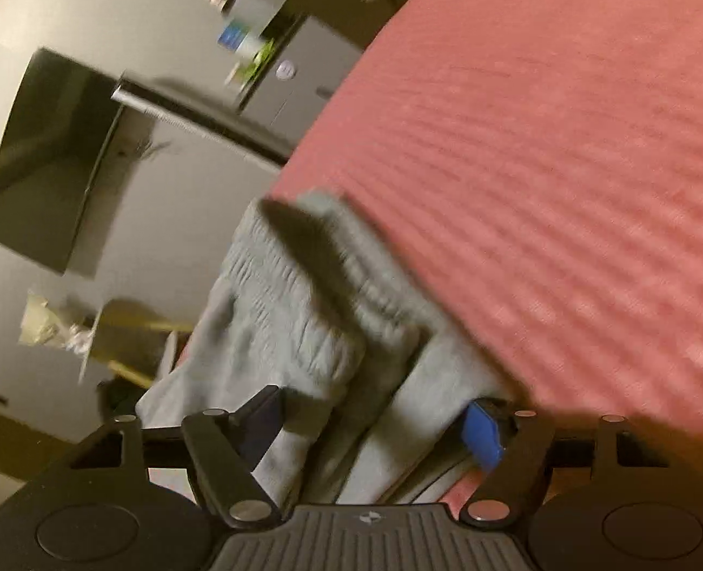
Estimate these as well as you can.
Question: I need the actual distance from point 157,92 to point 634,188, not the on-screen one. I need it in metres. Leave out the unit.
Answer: 1.65

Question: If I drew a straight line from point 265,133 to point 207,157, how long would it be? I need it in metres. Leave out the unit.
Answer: 0.39

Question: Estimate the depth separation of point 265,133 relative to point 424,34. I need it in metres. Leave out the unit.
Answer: 1.23

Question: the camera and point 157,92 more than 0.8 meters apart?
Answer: Yep.

